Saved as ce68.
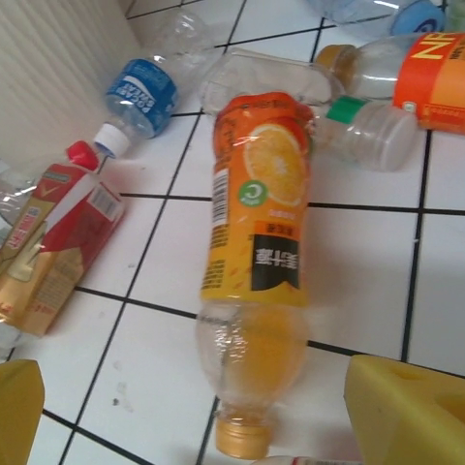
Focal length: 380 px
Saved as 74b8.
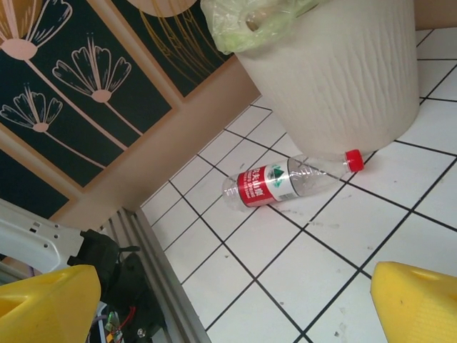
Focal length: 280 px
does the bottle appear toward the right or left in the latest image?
right

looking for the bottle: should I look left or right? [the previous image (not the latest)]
left

